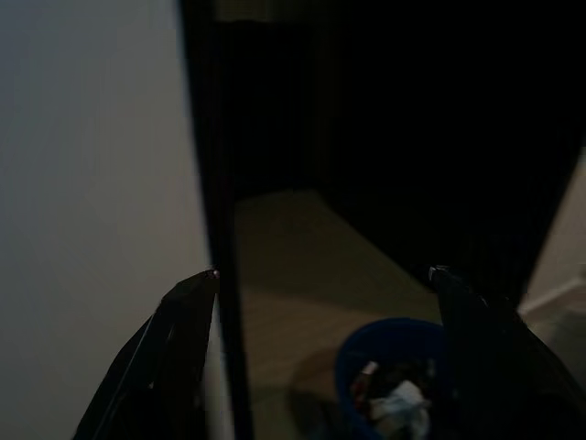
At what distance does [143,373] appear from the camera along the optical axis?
6.9 centimetres

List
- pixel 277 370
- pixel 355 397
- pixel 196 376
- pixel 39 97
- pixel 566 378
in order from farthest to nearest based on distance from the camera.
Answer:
pixel 277 370 > pixel 355 397 > pixel 39 97 > pixel 196 376 > pixel 566 378

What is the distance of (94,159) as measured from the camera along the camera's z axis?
0.336m

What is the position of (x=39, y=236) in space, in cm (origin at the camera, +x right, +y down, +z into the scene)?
(-23.5, 2.0, 34.2)

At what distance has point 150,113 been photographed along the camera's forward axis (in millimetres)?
344

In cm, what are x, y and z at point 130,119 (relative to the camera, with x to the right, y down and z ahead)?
(-14.9, -8.8, 33.7)

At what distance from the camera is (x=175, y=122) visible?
1.177 feet

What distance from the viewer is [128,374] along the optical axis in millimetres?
69

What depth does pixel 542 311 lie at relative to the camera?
939 millimetres

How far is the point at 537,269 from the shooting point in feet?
2.808

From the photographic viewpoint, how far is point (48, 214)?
0.337 metres

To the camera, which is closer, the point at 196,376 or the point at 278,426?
the point at 196,376

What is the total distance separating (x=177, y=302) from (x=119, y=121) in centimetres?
29.9

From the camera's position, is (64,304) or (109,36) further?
(64,304)

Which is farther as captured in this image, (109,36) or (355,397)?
(355,397)

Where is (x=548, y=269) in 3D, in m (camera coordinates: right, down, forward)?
(0.606, 0.127, 0.875)

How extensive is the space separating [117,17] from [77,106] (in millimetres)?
80

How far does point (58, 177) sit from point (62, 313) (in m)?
0.148

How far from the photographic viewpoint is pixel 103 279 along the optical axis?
0.387m

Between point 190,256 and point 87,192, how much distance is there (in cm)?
13.0

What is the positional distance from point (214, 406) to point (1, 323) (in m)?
0.305

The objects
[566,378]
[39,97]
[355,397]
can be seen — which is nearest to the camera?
[566,378]

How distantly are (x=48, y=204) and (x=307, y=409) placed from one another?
677 millimetres
